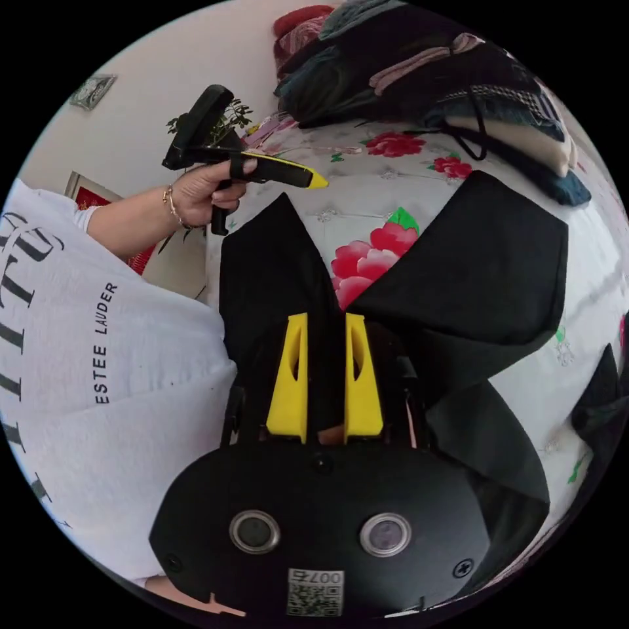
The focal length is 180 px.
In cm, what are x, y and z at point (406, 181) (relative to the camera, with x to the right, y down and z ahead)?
(14.8, -22.5, 22.2)

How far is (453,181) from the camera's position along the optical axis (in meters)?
0.185

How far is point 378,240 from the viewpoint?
0.217 meters

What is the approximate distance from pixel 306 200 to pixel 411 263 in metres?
0.239

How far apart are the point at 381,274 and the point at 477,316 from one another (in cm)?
11.5

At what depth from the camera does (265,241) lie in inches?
11.75

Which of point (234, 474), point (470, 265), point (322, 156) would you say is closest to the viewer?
point (234, 474)

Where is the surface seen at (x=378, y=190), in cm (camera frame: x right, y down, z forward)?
(10.2, -20.9, 24.0)

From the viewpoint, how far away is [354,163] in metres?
0.286

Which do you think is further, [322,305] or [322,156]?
[322,156]

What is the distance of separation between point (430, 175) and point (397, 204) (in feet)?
0.324

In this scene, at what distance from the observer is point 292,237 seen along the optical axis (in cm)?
27.5

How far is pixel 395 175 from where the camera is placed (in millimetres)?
234

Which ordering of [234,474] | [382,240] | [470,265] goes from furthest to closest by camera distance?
[382,240], [470,265], [234,474]

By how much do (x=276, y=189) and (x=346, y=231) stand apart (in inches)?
10.75

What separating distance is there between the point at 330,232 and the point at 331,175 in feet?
0.542

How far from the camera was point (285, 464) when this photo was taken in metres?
0.044

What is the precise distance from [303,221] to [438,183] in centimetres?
23.2

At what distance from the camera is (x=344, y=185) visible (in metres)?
0.276

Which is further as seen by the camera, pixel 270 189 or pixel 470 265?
pixel 270 189

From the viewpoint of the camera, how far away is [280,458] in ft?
0.149

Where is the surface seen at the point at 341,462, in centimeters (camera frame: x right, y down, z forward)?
(0.8, 4.1, 4.4)

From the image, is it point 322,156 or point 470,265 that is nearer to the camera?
point 470,265
